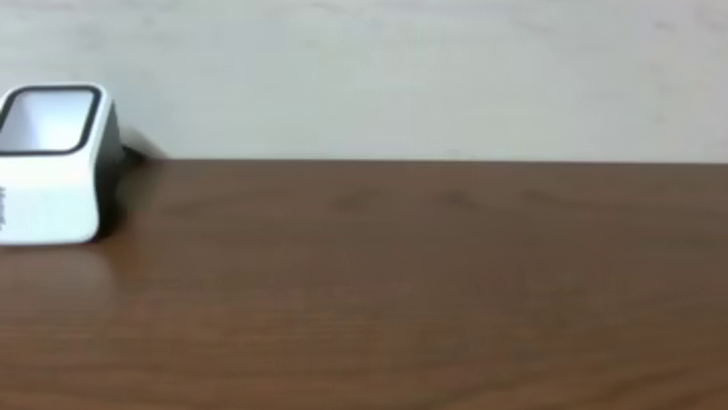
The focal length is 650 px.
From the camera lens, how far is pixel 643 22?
1.774 feet

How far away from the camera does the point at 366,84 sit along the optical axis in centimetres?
57.1

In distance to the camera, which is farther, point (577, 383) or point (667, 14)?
point (667, 14)

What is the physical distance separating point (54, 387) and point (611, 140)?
488 mm

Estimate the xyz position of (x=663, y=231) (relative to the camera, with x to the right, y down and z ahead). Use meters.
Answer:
(0.226, 0.020, 0.480)

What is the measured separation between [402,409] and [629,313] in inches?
6.41

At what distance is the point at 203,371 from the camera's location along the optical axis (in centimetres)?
35.0

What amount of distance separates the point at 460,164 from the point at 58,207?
13.15 inches

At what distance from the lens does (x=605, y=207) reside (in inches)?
20.24

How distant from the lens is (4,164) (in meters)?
0.442

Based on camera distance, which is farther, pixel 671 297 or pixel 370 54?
pixel 370 54

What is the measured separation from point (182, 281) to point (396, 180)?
214 millimetres

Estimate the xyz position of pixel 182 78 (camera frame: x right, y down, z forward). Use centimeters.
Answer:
(-15.8, -10.9, 57.3)

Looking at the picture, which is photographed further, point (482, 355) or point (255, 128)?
point (255, 128)

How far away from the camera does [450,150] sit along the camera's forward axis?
59.6 centimetres

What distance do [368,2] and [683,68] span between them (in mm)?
275

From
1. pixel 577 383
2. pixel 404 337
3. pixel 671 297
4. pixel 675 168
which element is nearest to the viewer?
pixel 577 383

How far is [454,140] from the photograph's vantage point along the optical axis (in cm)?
59.2

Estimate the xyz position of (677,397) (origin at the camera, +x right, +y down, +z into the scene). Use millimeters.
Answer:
(163, 100, 326)

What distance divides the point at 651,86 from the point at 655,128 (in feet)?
0.130

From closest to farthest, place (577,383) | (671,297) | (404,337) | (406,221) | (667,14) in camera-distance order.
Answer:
(577,383) < (404,337) < (671,297) < (406,221) < (667,14)

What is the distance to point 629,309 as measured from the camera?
394 millimetres

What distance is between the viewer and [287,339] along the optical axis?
0.373m
